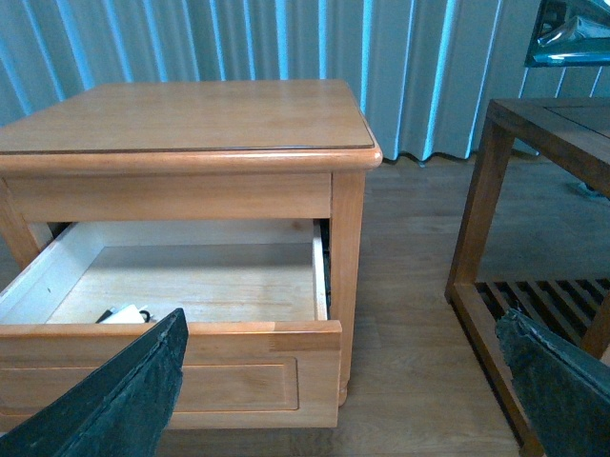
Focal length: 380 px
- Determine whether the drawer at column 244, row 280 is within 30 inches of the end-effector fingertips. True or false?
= True
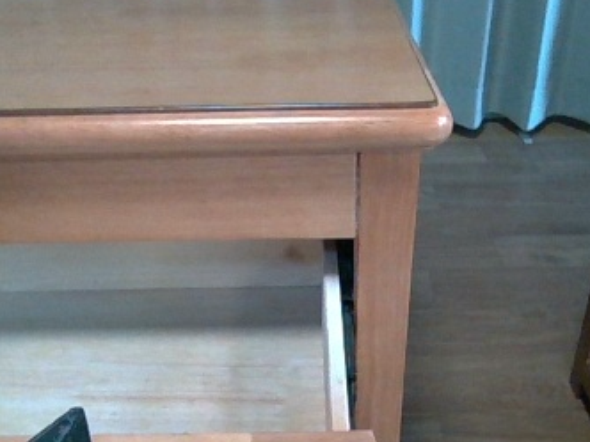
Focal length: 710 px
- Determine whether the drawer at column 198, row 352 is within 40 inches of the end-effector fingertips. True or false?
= True
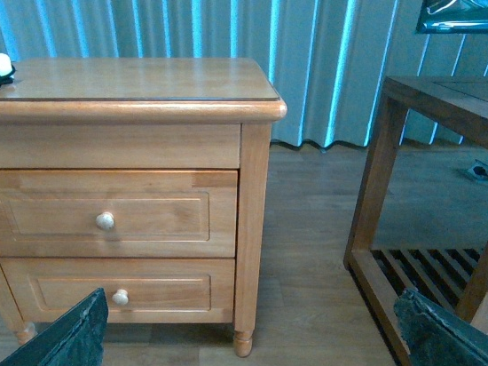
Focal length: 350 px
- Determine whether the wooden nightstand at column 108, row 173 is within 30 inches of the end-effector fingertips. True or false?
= True
